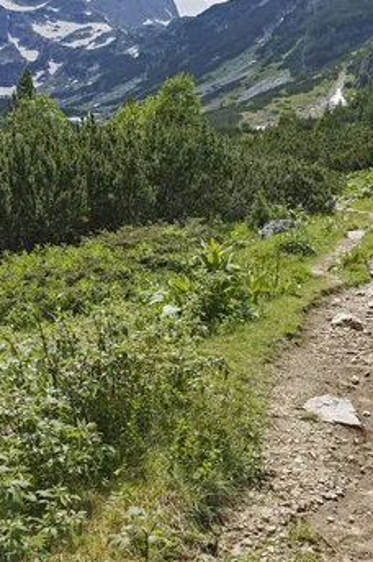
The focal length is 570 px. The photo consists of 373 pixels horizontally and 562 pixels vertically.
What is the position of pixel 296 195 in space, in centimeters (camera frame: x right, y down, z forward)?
(526, -408, 2742)

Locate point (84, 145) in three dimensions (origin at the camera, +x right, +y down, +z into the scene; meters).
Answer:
(-5.08, -6.74, 27.94)

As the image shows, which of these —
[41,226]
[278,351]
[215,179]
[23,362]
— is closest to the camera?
[23,362]

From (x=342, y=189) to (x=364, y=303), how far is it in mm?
19529

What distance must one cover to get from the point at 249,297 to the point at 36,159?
15.6 meters

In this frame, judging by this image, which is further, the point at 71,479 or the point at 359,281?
the point at 359,281

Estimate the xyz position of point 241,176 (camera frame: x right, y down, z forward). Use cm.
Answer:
(285, -550, 2993)

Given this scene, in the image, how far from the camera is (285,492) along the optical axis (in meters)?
6.31

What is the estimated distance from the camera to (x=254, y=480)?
21.0 feet

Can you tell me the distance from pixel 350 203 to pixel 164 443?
2362 cm

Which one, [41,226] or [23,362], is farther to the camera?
[41,226]

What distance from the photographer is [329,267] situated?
53.7 ft

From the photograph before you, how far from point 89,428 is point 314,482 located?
2675 millimetres

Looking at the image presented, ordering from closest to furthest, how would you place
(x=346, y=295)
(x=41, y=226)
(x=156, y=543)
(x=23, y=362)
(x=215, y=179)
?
(x=156, y=543) → (x=23, y=362) → (x=346, y=295) → (x=41, y=226) → (x=215, y=179)

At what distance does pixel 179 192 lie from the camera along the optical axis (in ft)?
93.2

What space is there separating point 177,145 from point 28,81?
37.6 metres

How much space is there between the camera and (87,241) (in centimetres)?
1981

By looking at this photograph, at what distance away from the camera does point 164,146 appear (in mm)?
28371

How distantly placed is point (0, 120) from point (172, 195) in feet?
115

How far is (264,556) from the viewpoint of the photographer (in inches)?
206

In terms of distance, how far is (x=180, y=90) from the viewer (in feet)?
160

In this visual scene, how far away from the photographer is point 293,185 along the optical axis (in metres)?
27.9
